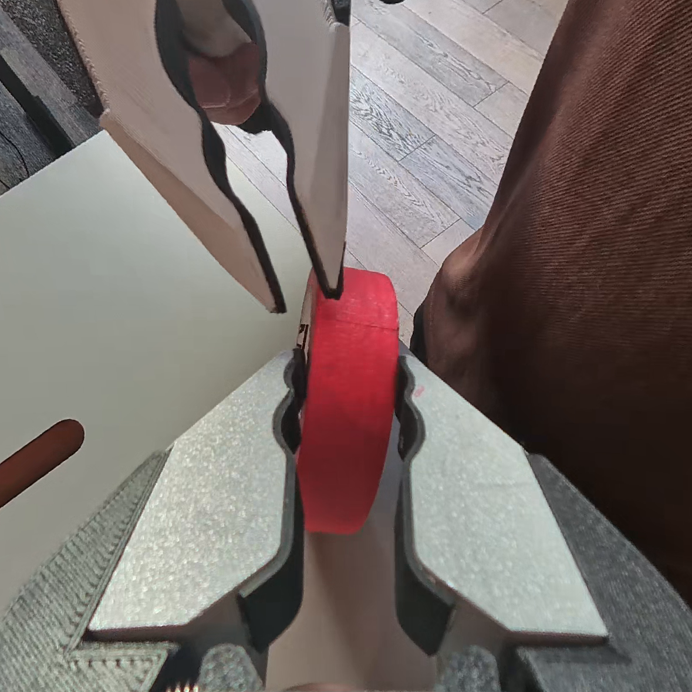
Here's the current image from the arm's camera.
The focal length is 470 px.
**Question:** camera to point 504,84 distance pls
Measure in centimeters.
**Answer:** 169.1 cm

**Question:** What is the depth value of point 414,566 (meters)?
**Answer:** 0.068 m

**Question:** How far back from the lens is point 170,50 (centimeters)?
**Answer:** 13.2 cm

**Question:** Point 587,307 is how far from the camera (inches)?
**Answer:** 7.0 in

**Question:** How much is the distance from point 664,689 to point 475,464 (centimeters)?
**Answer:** 4.3 cm

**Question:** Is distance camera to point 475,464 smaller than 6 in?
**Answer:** yep

